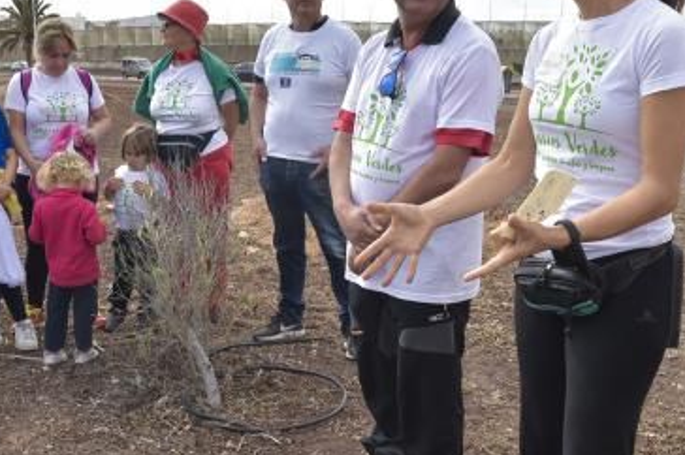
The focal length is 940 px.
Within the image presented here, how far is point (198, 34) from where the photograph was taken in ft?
17.9

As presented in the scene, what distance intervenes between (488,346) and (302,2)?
2160 millimetres

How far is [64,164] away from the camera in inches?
193

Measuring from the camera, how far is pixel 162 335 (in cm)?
454

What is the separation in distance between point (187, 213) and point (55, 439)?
3.82 ft

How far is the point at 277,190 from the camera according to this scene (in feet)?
16.7

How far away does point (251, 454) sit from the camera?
3928mm

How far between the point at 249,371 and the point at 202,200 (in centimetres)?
91

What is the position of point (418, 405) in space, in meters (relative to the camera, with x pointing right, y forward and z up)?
(0.24, 2.93, -0.56)

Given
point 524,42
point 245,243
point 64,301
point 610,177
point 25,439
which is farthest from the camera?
point 524,42

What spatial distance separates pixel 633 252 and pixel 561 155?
0.29 m

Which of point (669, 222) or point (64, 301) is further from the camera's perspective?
point (64, 301)

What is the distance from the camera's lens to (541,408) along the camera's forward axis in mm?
2318

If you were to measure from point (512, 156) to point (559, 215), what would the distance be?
32cm

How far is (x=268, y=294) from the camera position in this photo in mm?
6434

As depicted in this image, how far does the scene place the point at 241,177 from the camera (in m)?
12.6

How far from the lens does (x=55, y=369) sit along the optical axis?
4.94 m

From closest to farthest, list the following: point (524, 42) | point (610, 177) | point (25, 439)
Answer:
point (610, 177), point (25, 439), point (524, 42)

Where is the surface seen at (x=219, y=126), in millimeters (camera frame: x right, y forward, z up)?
(-705, 5502, 575)

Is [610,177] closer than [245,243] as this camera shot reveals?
Yes

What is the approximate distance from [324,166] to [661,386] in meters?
2.08

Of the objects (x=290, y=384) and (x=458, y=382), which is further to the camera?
(x=290, y=384)

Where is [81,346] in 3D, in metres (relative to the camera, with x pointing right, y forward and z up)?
(-1.36, 4.99, -0.63)
